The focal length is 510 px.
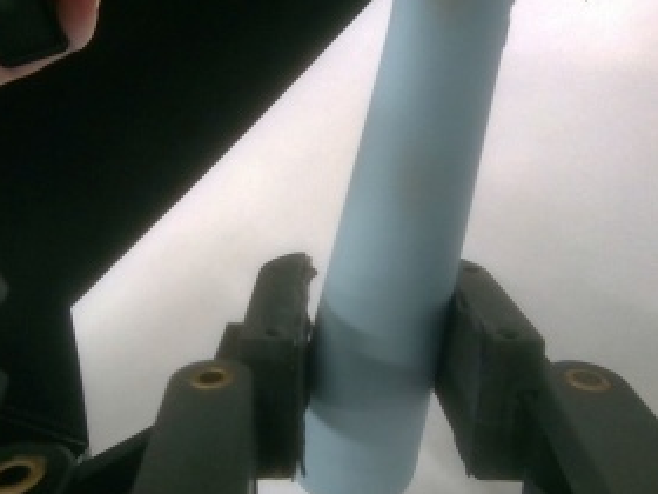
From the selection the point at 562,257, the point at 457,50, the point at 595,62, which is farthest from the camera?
the point at 595,62

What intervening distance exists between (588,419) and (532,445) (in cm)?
1.2

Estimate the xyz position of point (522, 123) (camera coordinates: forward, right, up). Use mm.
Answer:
(212, 80, 51)

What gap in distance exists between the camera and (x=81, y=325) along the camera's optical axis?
0.35m

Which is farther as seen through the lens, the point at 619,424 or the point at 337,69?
the point at 337,69

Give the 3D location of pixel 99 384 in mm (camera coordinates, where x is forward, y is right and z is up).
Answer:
(282, -129, -78)

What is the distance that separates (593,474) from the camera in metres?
0.05

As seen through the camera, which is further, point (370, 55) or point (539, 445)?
point (370, 55)

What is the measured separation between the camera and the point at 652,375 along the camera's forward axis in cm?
12.2

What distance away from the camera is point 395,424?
8.8 cm

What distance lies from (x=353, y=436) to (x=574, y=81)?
0.608 ft

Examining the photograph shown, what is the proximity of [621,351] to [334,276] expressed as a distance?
0.09 metres

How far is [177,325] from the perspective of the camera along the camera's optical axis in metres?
0.27

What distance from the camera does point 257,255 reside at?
0.27 m

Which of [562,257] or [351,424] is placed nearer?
[351,424]

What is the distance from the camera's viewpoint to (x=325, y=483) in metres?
0.09

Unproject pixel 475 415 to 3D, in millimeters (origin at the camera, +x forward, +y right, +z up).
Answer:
(76, 22, -25)

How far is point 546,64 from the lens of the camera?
0.23 m

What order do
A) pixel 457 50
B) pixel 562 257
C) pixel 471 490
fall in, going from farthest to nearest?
pixel 562 257 → pixel 471 490 → pixel 457 50

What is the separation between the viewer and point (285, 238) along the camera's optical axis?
0.26m

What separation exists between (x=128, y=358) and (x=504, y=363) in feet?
0.83

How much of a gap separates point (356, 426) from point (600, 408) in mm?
39

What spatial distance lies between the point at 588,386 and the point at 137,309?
290 millimetres
